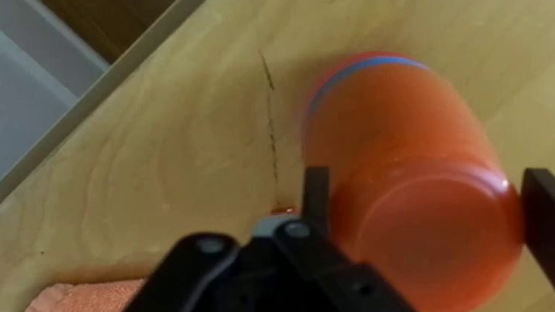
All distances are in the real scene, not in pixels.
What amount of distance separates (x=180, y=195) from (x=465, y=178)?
0.192m

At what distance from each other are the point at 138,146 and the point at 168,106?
1.12 inches

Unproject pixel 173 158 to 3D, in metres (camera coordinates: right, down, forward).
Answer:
(-0.055, 0.001, 0.297)

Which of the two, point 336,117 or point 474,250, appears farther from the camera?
point 336,117

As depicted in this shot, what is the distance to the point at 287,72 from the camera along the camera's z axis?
0.908ft

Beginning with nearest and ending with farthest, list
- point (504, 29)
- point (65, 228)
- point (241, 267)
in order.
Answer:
1. point (241, 267)
2. point (504, 29)
3. point (65, 228)

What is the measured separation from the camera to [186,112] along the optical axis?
11.29 inches

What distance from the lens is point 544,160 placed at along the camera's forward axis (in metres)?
0.294

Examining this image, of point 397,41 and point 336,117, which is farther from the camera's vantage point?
point 397,41

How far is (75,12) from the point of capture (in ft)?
3.469

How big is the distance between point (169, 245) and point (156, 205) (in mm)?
26

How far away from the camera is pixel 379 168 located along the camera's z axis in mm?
152

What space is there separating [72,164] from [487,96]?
22.4cm

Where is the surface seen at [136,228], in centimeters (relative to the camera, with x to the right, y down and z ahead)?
(-7.9, 4.0, 31.5)

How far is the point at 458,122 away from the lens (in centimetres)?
17.0

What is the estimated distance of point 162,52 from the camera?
27.4cm

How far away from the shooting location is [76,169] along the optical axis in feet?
0.988
